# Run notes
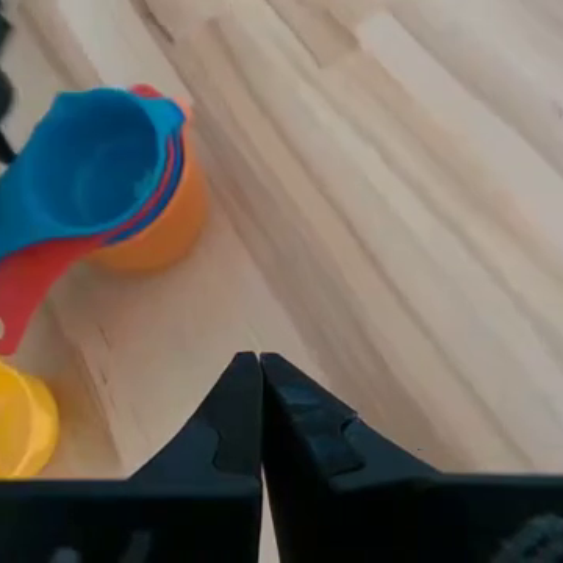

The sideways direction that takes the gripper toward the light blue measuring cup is left.
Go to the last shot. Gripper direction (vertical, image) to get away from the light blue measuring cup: down.
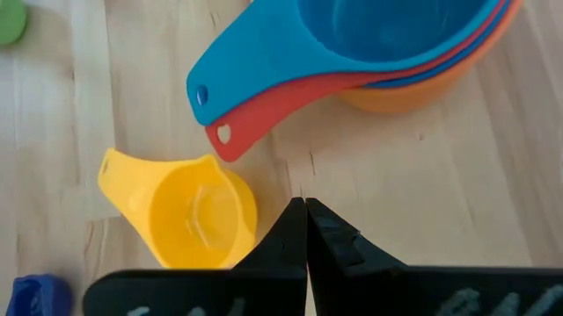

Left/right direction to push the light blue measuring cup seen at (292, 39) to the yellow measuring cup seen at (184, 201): left.
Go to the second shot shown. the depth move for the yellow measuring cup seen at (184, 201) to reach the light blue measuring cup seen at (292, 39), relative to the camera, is closer
